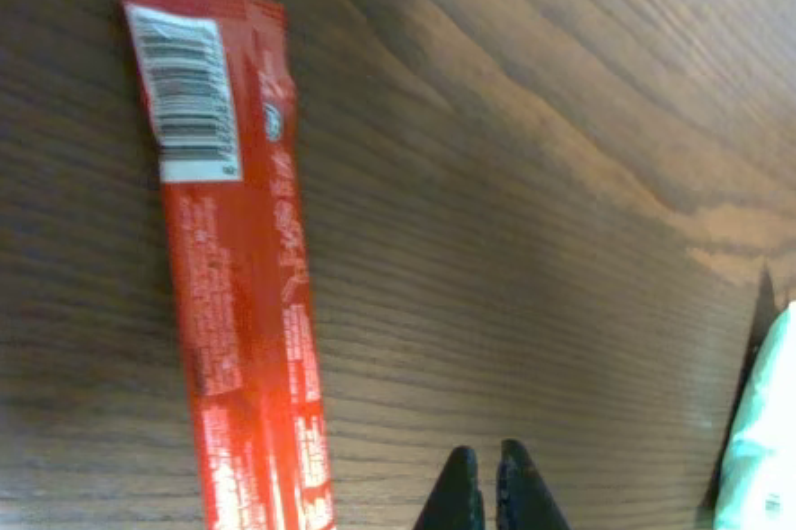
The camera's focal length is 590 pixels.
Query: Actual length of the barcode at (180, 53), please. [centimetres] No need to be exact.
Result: 3 cm.
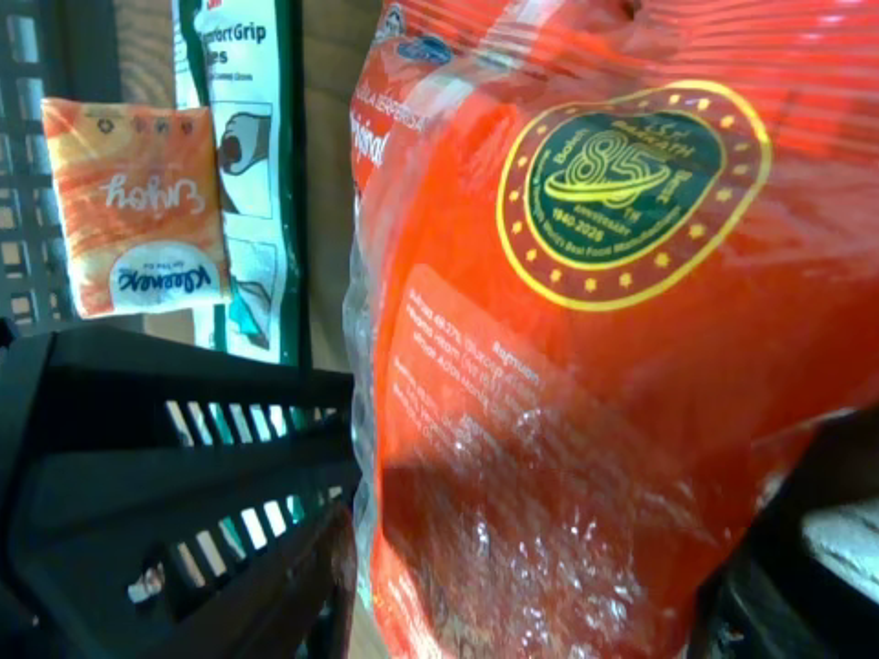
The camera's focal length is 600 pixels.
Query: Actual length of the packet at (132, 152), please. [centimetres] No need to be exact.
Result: 7 cm.
